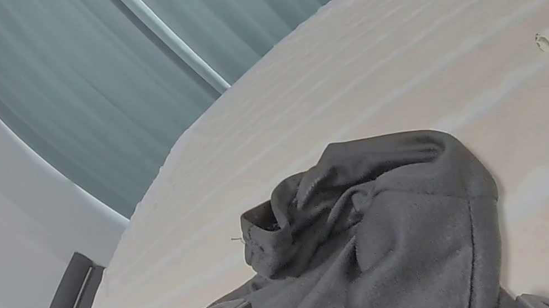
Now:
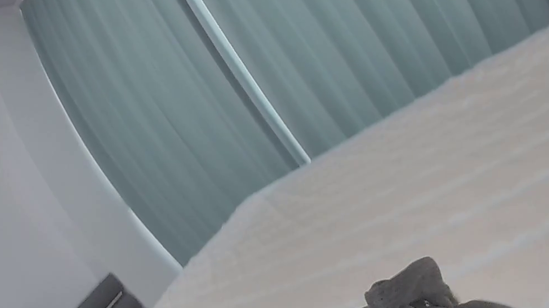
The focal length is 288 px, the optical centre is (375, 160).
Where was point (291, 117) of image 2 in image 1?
[209, 52]
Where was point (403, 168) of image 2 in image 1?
[293, 66]
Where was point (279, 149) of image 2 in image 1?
[203, 86]
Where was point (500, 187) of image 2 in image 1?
[351, 55]
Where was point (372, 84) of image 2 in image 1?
[281, 5]
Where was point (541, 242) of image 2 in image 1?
[364, 82]
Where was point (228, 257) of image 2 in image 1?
[166, 188]
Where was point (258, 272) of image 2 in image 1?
[186, 185]
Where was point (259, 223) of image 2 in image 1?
[189, 152]
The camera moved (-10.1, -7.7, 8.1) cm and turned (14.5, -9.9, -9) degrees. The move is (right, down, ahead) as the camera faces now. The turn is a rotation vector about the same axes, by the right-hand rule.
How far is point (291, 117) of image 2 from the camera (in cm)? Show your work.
Same point in image 1: (209, 52)
Lens distortion: too large to triangulate
Depth ≈ 142.8 cm
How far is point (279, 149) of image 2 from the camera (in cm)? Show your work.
Same point in image 1: (203, 86)
Lens distortion: too large to triangulate
Depth ≈ 150.5 cm
